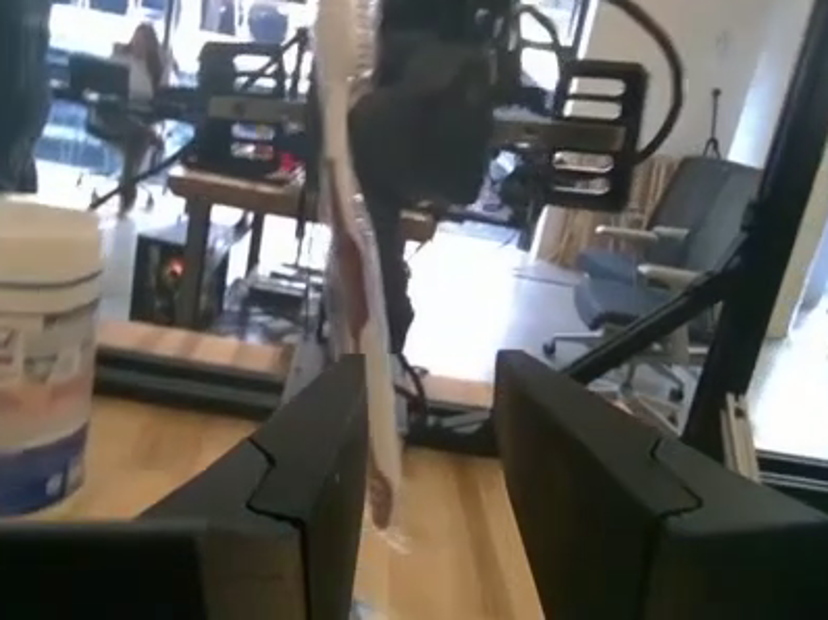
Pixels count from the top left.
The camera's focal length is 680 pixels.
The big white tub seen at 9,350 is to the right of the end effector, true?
No
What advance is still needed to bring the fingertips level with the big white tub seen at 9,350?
26.5 cm in the pointing direction.
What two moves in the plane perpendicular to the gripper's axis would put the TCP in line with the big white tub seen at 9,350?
The gripper should go 23.4 cm left and 14.0 cm down.
